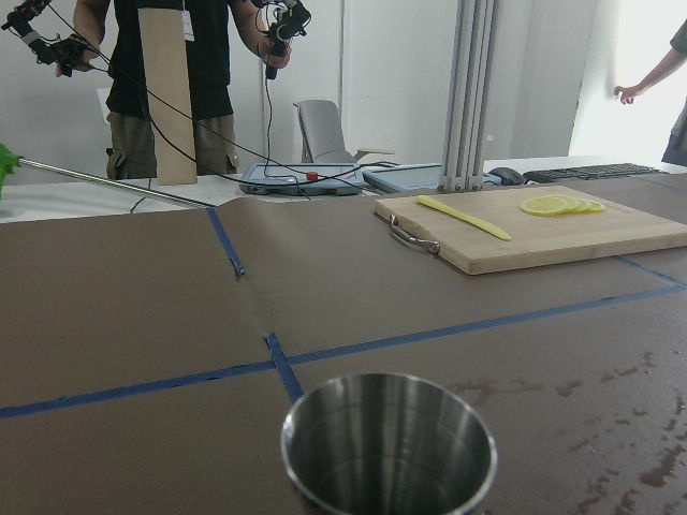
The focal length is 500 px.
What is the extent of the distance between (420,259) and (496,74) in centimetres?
37.5

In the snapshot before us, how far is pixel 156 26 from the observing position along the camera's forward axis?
1.11 m

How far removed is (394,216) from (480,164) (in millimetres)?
238

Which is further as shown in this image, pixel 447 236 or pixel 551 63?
pixel 551 63

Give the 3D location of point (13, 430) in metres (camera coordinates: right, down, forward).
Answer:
(-0.185, 0.096, 0.278)

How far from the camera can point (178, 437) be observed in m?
0.28

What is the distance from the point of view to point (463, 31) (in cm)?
70.8

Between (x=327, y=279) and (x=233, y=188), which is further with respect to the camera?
(x=233, y=188)

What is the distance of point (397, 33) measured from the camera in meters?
2.67

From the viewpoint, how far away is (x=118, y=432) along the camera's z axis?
27.9cm

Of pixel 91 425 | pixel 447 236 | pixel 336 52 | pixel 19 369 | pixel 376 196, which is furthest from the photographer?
pixel 336 52

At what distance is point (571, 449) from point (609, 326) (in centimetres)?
16.5

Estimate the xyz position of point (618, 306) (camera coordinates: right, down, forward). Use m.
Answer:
(0.243, 0.041, 0.440)

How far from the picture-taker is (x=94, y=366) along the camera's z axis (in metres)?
0.34

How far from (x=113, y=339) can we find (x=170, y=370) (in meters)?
0.07

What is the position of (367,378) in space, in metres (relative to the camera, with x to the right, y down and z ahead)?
(0.010, 0.049, 0.207)

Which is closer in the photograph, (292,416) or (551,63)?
(292,416)

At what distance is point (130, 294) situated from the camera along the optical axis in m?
0.44

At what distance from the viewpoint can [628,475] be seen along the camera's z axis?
25.7 cm

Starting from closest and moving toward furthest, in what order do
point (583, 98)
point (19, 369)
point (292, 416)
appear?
1. point (292, 416)
2. point (19, 369)
3. point (583, 98)

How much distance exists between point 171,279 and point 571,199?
0.52 m

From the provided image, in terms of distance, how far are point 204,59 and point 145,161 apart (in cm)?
36.6

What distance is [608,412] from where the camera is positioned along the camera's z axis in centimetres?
30.4
